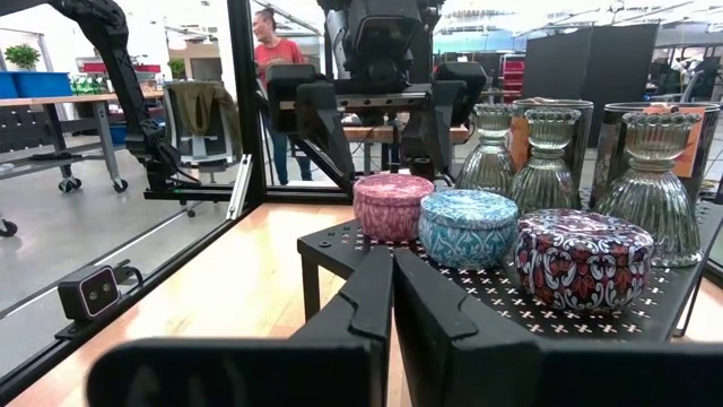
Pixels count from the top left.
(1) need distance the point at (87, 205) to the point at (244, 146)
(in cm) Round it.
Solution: 333 centimeters.
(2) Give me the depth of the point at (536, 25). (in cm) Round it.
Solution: 332 centimeters.
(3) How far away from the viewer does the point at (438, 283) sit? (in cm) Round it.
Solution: 8 centimeters.
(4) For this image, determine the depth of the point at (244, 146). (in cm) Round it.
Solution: 76 centimeters.
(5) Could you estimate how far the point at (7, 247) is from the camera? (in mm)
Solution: 2445 millimeters.
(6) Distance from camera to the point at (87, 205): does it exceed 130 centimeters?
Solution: Yes.
